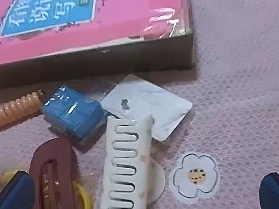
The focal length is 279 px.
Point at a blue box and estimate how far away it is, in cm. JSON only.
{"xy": [72, 112], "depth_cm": 19.7}
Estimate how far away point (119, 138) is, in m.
0.164
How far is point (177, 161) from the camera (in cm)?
18.6
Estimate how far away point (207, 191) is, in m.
0.168
